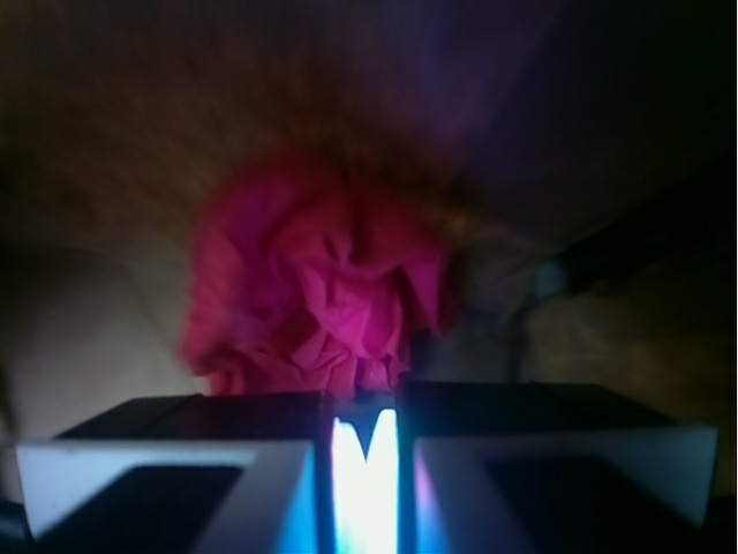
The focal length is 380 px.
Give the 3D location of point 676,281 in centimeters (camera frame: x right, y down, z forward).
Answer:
(5.2, 0.0, 5.7)

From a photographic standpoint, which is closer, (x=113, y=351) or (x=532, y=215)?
(x=532, y=215)

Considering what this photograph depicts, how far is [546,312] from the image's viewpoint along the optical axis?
0.079 metres

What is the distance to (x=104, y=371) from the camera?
9.8cm

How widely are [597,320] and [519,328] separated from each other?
17 mm

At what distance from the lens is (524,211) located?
0.068 metres

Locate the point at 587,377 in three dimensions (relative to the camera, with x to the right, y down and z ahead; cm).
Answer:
(4.7, 1.9, 7.4)

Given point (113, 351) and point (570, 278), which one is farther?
point (113, 351)

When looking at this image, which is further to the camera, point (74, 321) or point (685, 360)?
point (74, 321)

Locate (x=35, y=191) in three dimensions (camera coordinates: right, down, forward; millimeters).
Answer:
(-81, -23, 91)

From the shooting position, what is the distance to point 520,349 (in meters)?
0.085

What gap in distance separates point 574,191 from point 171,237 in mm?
96

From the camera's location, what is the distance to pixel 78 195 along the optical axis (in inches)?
3.70

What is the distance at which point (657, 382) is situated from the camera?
0.063 m

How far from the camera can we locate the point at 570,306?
2.95 inches

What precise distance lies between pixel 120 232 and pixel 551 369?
113 mm

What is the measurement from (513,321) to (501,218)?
2.5 cm

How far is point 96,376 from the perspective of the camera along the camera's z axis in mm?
97

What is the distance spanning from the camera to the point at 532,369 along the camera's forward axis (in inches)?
3.29

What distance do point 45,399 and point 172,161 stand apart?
7.2 cm

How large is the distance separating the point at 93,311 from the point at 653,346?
131 millimetres
